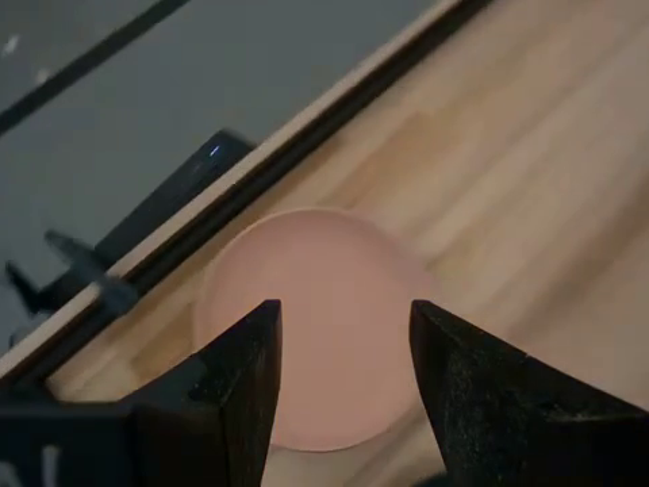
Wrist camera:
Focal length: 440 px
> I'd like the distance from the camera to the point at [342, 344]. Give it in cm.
It's 38.4 centimetres away.
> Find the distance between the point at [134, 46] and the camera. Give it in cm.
Maybe 142.8 centimetres.
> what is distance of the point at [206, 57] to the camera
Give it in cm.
Roughly 142.5 centimetres from the viewpoint.
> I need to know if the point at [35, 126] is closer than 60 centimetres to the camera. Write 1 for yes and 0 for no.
0
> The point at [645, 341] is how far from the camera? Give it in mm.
Roughly 393 millimetres.
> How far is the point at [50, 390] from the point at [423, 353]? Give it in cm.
The distance is about 38.4 centimetres.
